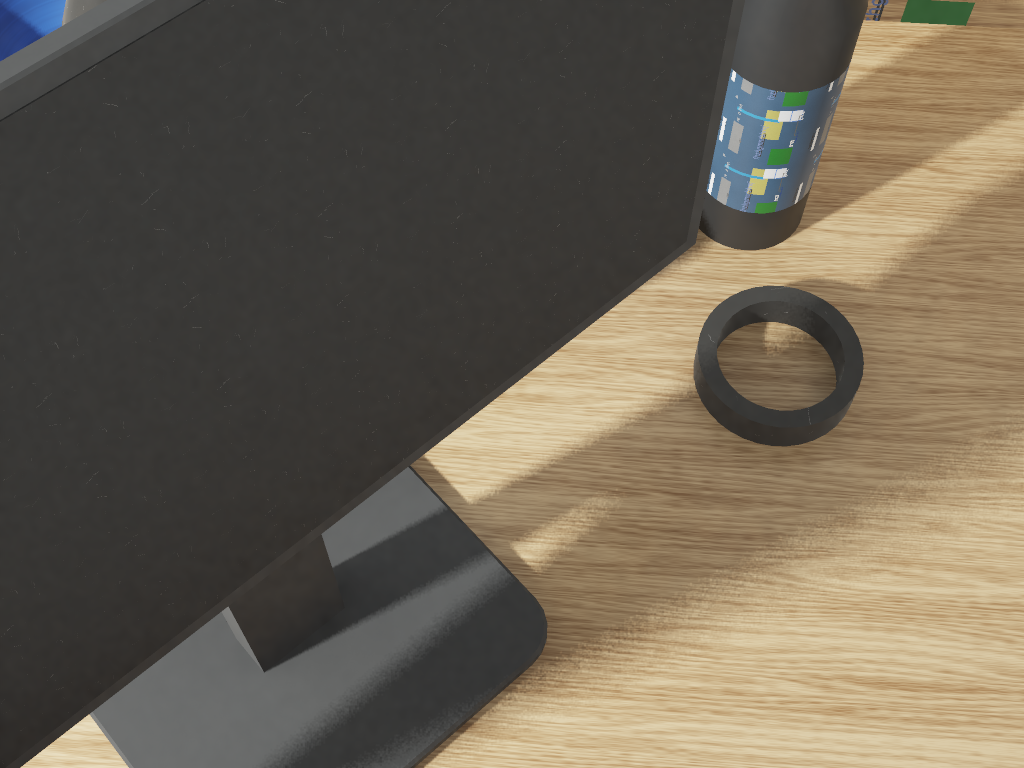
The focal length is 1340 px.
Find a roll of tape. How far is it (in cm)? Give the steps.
Pixel: (798, 316)
Endpoints: (699, 339), (856, 392)
Apparent span = sqrt((856 - 699)^2 + (392 - 339)^2) = 166 px
True span ≈ 9.7 cm
Depth = focal length * true span / apparent span = 1340 * 9.7 / 166 = 78.3 cm
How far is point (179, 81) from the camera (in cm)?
35.4
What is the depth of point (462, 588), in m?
0.740
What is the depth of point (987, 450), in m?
0.792
